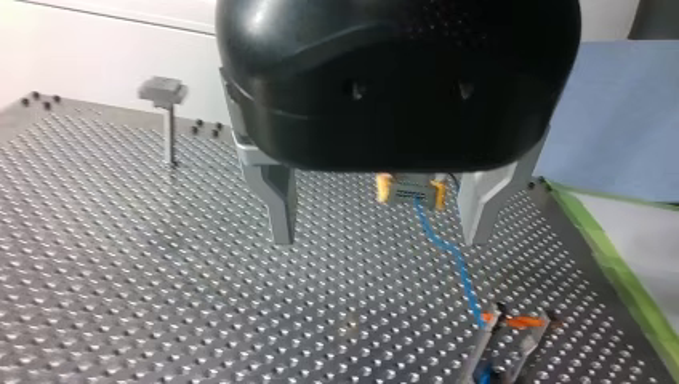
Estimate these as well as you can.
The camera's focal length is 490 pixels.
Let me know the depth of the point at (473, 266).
That's 55.5 centimetres.
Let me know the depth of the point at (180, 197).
That's 56.8 centimetres.
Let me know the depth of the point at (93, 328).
That's 38.5 centimetres.
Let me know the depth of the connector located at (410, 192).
That's 46.1 centimetres.
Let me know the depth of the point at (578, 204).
That's 75.9 centimetres.
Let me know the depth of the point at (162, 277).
That's 44.8 centimetres.
